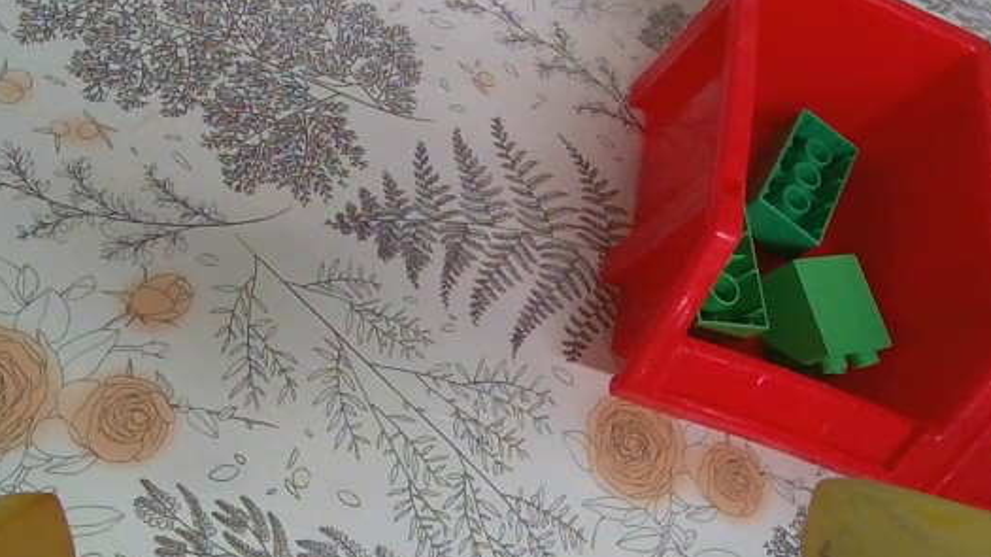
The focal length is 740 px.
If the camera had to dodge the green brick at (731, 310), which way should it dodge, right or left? left
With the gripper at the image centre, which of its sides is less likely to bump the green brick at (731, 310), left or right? left
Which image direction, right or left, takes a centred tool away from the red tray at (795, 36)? left
